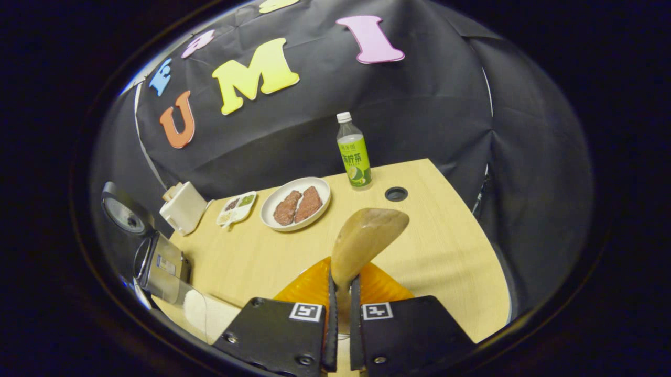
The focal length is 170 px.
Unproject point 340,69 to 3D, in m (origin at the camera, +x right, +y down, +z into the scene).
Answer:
(0.008, -0.477, 0.428)

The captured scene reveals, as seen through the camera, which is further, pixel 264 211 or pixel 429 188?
pixel 264 211

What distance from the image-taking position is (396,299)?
75 millimetres

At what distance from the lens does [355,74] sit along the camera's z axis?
437 mm

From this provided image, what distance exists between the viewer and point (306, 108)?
51.9 centimetres

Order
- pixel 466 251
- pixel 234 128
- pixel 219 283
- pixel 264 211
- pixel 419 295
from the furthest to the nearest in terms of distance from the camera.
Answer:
pixel 234 128 → pixel 264 211 → pixel 219 283 → pixel 466 251 → pixel 419 295

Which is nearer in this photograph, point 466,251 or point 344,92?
point 466,251

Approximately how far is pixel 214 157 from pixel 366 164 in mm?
697

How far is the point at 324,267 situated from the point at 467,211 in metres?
0.31

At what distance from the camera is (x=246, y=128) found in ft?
1.82

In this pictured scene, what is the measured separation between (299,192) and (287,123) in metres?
0.31

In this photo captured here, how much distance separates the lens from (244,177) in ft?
2.24

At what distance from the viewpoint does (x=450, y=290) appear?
0.16 m

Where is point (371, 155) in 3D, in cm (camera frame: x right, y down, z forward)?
(13.0, -16.0, 62.2)

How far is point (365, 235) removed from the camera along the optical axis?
80 mm

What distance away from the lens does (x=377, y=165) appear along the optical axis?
0.65m

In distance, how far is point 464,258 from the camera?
0.640 feet

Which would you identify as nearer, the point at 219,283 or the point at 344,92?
the point at 219,283

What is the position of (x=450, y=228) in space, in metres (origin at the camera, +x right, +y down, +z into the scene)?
(0.207, 0.077, 0.254)

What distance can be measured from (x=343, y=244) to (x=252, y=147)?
66.7cm

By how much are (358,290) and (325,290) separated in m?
0.02

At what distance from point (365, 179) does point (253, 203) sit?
389 mm

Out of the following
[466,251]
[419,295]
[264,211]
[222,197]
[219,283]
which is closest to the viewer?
[419,295]
